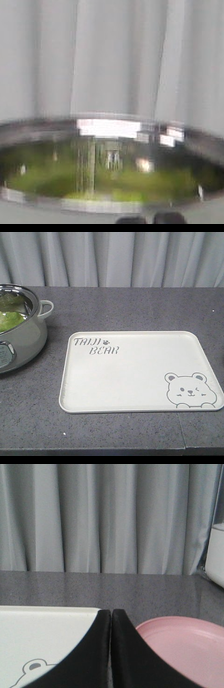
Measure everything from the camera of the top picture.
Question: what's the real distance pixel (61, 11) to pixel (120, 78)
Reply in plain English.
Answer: Around 12.5 cm.

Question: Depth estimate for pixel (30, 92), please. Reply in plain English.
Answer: I'd say 78.0 cm.

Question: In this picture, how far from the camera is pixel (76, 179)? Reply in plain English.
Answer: Estimated at 52.8 cm.

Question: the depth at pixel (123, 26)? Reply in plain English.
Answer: 76.4 cm, roughly.

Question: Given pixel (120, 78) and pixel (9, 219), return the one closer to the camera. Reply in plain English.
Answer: Pixel (9, 219) is nearer.

